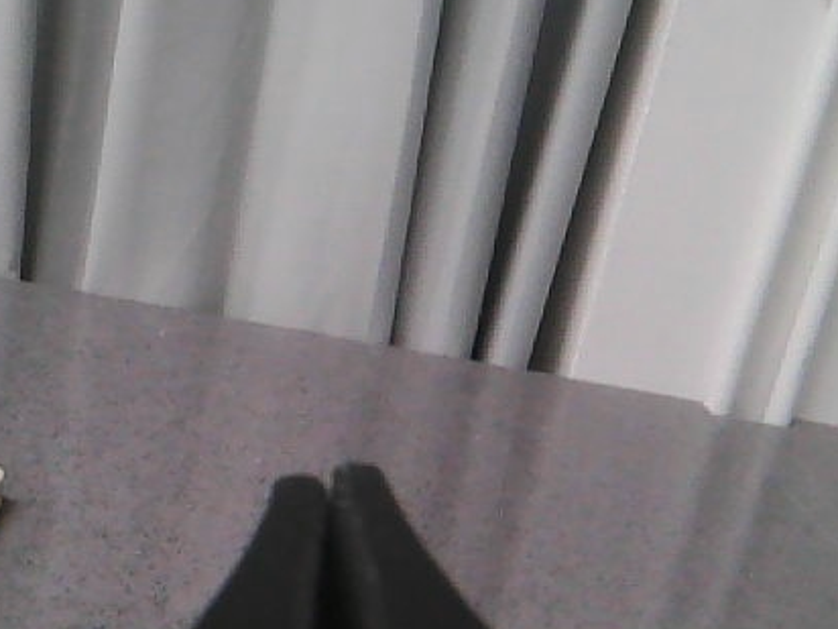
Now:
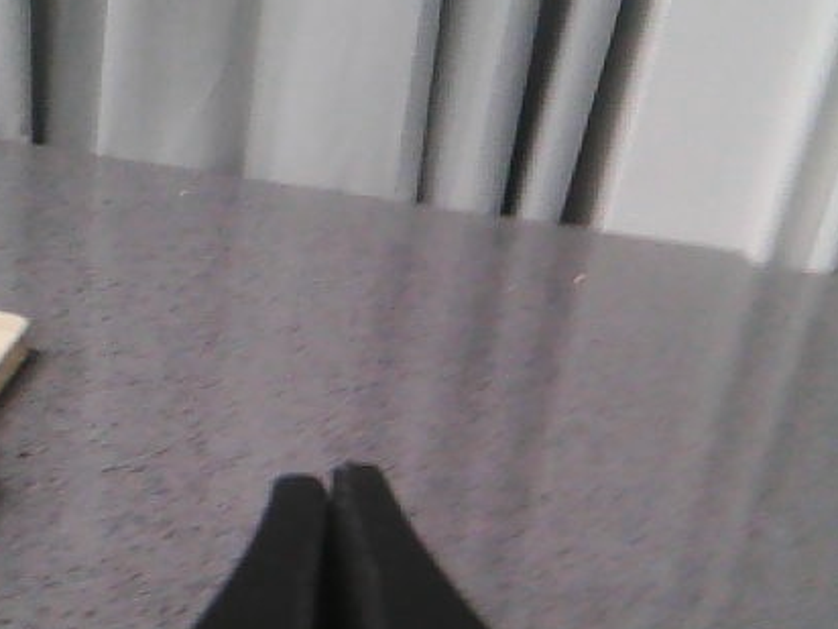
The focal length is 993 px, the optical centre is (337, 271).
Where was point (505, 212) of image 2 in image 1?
[475, 358]
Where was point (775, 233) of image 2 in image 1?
[734, 385]
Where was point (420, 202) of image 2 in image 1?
[392, 345]
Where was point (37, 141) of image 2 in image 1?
[25, 278]
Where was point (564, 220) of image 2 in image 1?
[531, 368]
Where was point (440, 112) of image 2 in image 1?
[413, 260]
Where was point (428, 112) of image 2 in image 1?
[402, 260]
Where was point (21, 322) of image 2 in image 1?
out of view
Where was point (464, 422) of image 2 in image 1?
hidden
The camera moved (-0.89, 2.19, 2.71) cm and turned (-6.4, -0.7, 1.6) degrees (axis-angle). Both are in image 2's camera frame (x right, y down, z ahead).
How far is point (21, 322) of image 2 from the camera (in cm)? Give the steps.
In image 1: out of view, so can't triangulate
Depth by eye ≈ 43.6 cm
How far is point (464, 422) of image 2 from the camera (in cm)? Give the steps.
In image 1: hidden, so can't triangulate
Depth by eye ≈ 45.5 cm
